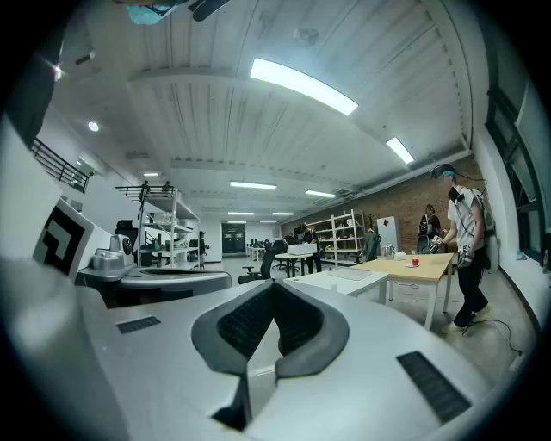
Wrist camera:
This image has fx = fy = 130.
### Let me know the depth of pixel (356, 251). Answer in a sentence.
From where the picture was taken, pixel (356, 251) is about 3.66 m away.

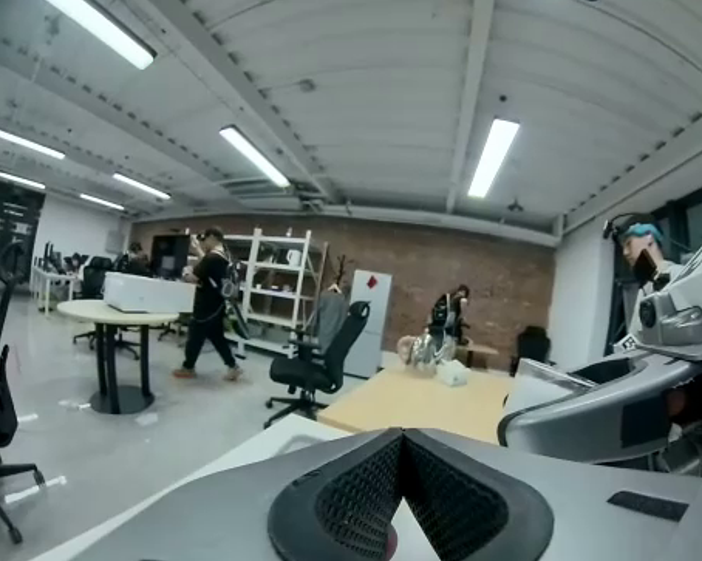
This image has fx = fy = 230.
### Let me know the depth of pixel (293, 322). Answer in a sentence.
From where the picture was taken, pixel (293, 322) is about 3.35 m away.

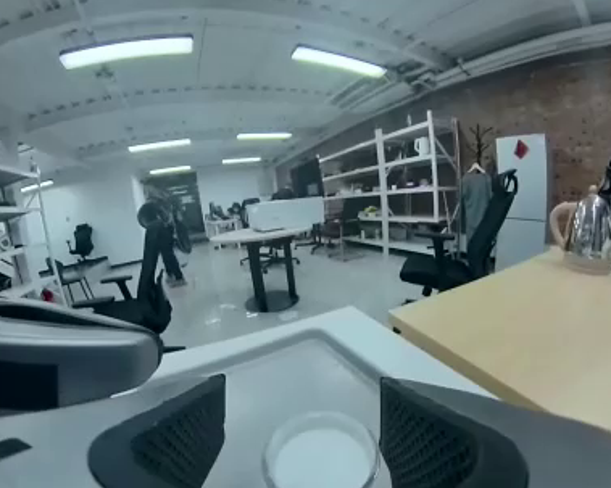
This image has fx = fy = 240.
### Let me know the depth of pixel (234, 327). Answer in a sentence.
From where the picture was taken, pixel (234, 327) is about 1.94 m away.

